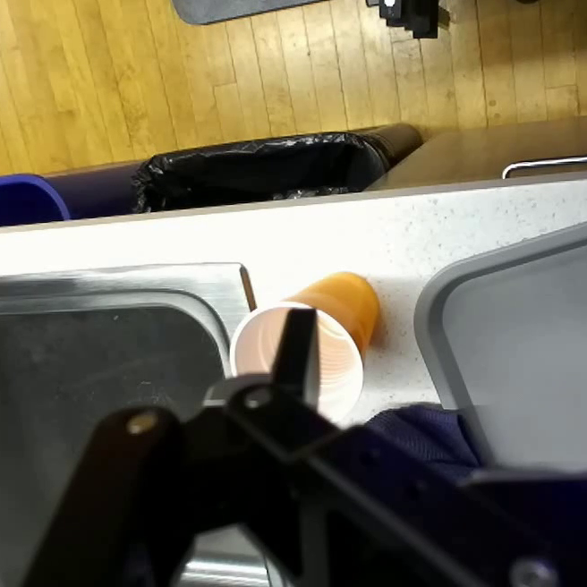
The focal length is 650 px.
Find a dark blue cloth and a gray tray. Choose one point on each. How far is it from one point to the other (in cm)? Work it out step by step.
Dark blue cloth: pixel (423, 427), depth ≈ 52.3 cm
Gray tray: pixel (542, 317), depth ≈ 49.9 cm
Difference in the image plane ≈ 12.7 cm
Depth difference = 52.3 − 49.9 = 2.4 cm
Total distance = √(difference in the image plane² + depth difference²) = √(12.7² + 2.4²) = 12.9 cm
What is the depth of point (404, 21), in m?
0.60
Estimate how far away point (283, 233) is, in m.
0.54
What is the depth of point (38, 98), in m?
1.54
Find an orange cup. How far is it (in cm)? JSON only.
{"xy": [340, 294], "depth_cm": 47.6}
